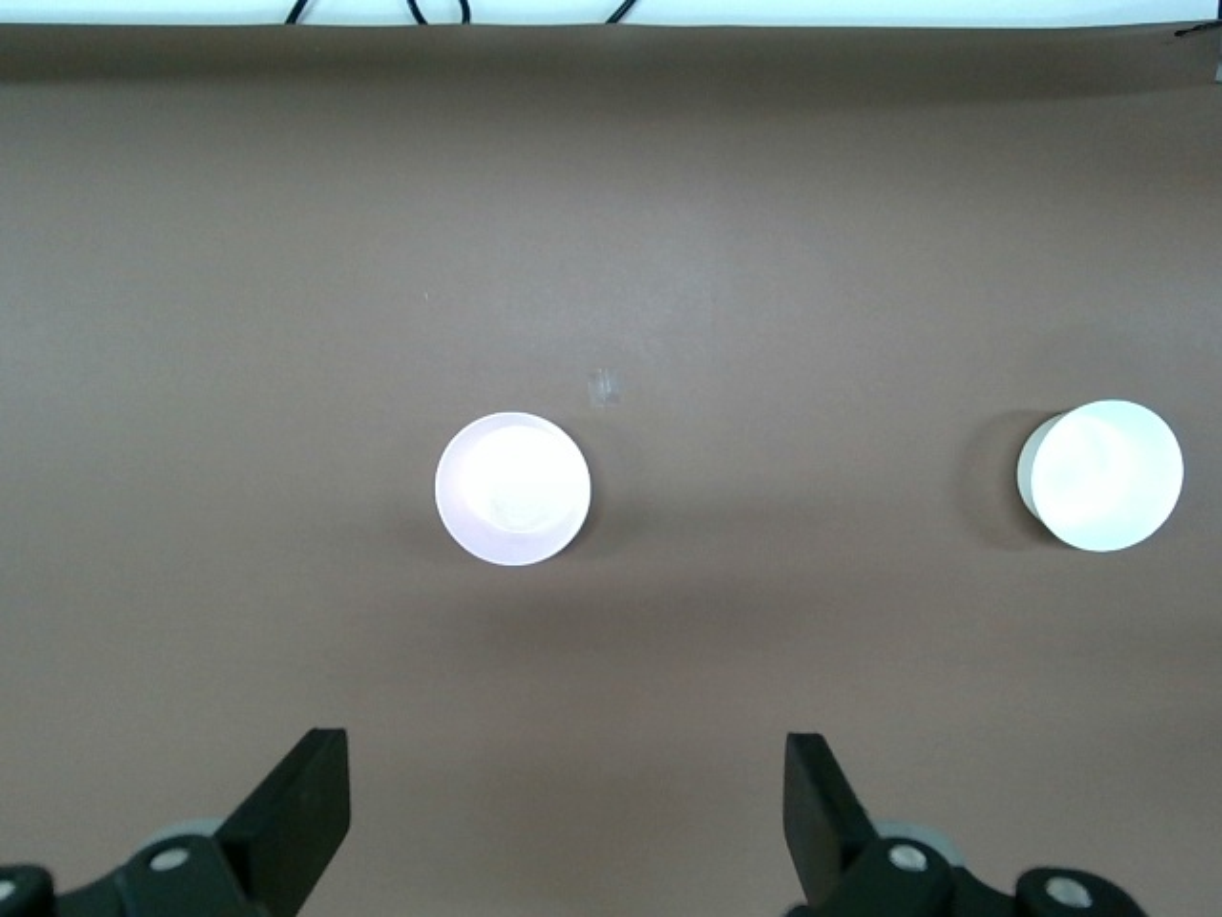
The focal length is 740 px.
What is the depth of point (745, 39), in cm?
57.6
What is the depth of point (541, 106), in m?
0.581
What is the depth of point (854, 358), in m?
0.599
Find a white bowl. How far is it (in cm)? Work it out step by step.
Pixel: (510, 472)
Edges: (436, 489), (589, 489)
Size in pixels = 589 - 436 = 153 px
True size ≈ 12.1 cm
Distance from the camera = focal length * true size / size in pixels = 740 * 12.1 / 153 = 58.5 cm
